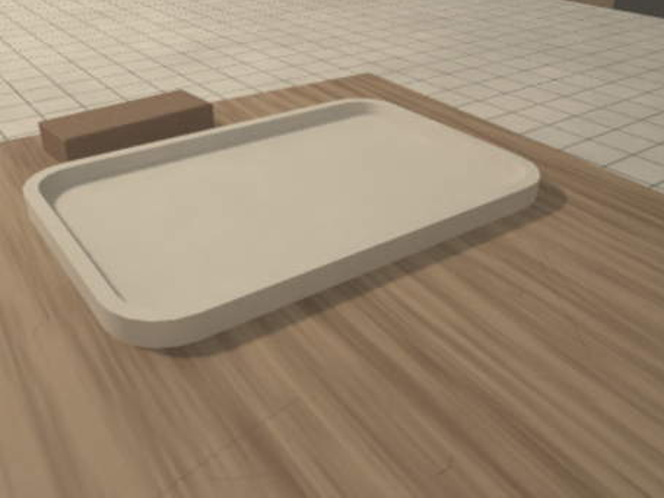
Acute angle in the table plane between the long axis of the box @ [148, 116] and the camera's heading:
47 deg
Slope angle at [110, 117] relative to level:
0 deg
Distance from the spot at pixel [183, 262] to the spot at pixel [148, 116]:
12.2cm
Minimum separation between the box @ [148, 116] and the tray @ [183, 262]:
1.2cm
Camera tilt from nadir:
58 deg
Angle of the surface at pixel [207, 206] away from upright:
90 deg
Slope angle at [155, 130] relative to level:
90 deg
